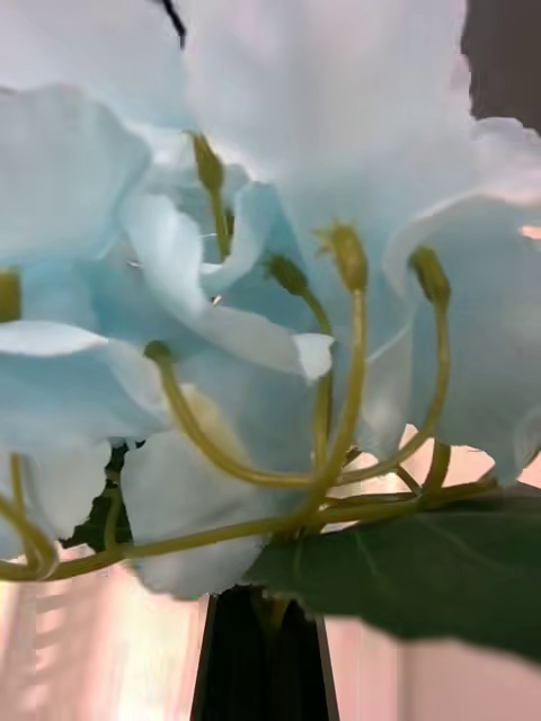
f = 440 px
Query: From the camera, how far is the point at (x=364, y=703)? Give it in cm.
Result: 32.4 cm
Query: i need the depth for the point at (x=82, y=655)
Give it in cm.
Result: 36.9 cm
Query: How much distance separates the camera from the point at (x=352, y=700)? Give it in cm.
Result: 32.7 cm
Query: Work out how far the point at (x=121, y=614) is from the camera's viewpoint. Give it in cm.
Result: 38.4 cm
